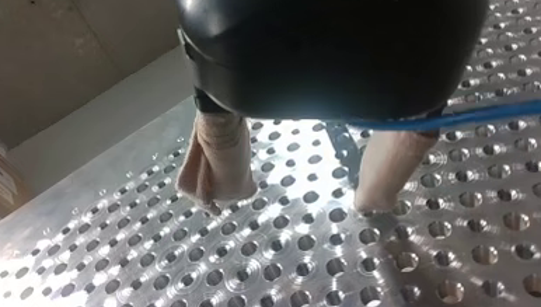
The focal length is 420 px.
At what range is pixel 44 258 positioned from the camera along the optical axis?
248 millimetres

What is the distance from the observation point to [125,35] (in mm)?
2347

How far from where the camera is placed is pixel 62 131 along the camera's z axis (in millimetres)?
2133

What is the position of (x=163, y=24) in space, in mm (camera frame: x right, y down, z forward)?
(-607, -731, 2455)

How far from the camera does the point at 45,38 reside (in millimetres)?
2121

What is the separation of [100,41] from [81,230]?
2254mm

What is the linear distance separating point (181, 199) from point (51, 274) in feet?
0.260

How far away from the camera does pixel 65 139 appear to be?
2040 mm

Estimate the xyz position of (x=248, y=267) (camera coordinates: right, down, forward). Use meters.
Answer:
(-0.010, 0.051, 0.191)

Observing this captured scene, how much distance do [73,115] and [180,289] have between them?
89.32 inches

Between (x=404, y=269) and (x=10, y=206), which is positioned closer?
(x=404, y=269)

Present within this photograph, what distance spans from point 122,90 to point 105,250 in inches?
85.47

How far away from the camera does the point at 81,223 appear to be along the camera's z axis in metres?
0.262

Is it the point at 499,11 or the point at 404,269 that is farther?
the point at 499,11

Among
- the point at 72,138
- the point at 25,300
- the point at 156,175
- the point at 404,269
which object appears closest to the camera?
the point at 404,269

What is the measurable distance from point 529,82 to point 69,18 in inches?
91.66

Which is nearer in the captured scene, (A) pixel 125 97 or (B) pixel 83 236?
(B) pixel 83 236

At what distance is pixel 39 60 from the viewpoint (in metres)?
2.137

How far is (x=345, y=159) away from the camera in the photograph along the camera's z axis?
0.224 metres

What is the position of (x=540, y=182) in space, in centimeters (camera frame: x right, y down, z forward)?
(11.0, 1.2, 17.1)

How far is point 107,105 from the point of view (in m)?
2.176

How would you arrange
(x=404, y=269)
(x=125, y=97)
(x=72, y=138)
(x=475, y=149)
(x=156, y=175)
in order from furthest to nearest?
(x=125, y=97), (x=72, y=138), (x=156, y=175), (x=475, y=149), (x=404, y=269)

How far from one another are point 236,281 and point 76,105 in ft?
7.781
